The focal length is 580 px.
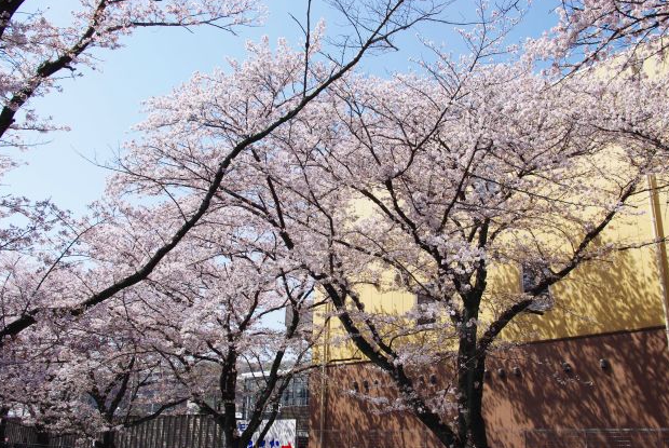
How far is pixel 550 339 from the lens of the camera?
12757 millimetres

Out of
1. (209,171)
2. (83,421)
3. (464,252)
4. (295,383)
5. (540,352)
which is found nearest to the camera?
(464,252)

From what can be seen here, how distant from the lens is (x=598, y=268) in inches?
488

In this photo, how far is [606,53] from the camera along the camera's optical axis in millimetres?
5469

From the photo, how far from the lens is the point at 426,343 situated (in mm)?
13202

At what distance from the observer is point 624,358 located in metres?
11.3

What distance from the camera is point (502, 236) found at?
14009 millimetres

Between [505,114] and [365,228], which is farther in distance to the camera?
[365,228]

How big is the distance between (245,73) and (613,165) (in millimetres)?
7862

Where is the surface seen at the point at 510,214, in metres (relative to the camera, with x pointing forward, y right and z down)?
(10.38, 3.15, -0.17)

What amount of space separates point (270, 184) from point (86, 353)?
314 inches

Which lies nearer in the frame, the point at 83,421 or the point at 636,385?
the point at 636,385

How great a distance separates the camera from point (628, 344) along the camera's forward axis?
37.2 ft

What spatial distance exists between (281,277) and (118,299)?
3.91 meters

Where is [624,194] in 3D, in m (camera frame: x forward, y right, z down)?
(10.72, 5.35, -0.54)

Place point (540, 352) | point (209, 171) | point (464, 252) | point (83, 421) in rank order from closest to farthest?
point (464, 252), point (209, 171), point (540, 352), point (83, 421)

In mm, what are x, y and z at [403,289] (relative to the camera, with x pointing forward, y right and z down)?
(11822, 1393, 1337)

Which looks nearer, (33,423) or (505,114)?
(505,114)

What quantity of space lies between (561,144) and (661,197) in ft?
8.63

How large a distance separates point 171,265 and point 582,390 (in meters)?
9.23

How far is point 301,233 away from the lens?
1128 cm

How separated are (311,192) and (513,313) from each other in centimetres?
420

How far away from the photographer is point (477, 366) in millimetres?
9794
